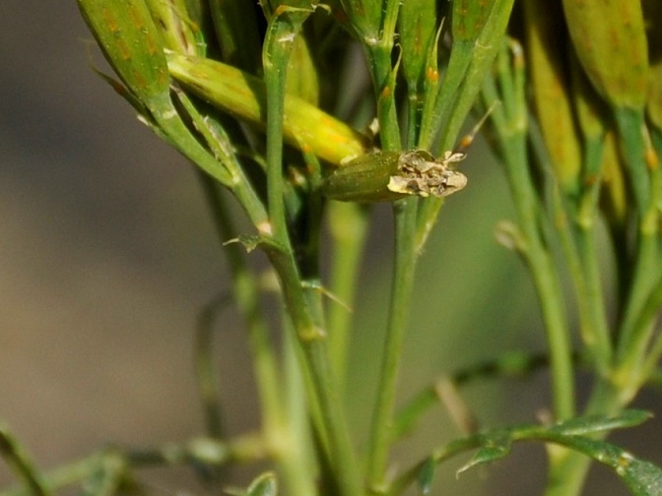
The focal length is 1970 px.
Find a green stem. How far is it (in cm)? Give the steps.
Position in the image: (394, 341)
Opposite edges: (374, 488), (411, 199)
Apparent size = √((411 − 374)² + (488 − 199)²) = 291 px
Real size ≈ 1.1 cm
Distance from the camera = focal length × real size ÷ apparent size = 1970 × 1.1 ÷ 291 = 7.4 cm
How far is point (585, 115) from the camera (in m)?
0.084
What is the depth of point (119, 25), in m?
0.073
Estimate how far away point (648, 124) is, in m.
0.085
